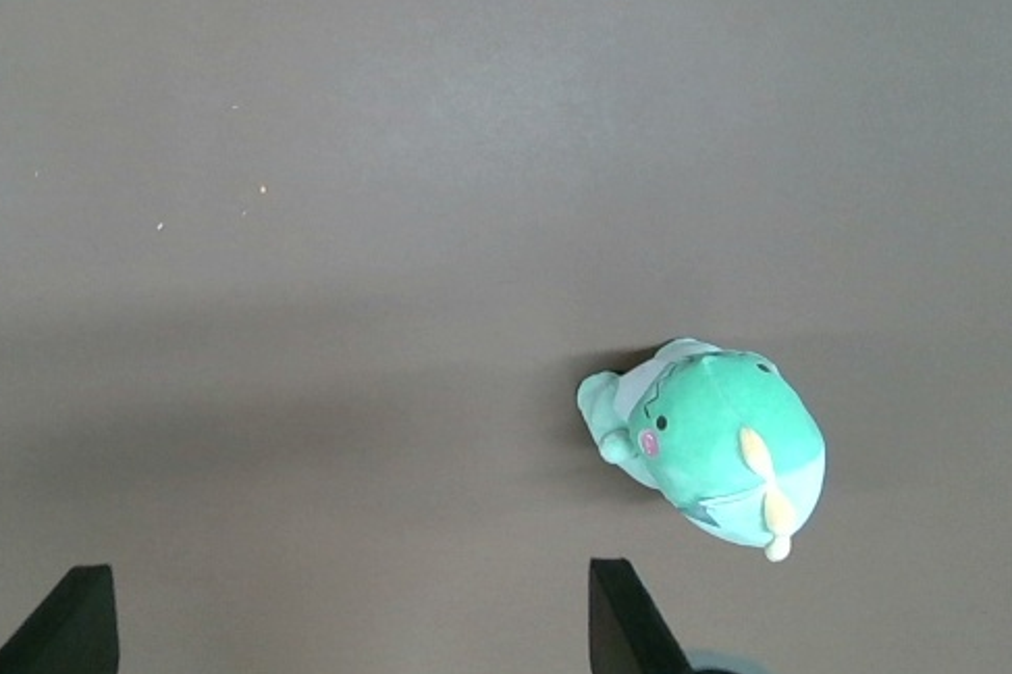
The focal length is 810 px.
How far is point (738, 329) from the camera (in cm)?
61.1
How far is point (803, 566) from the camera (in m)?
0.636
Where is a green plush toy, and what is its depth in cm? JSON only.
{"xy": [703, 425], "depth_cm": 44.3}
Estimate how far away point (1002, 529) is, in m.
0.634
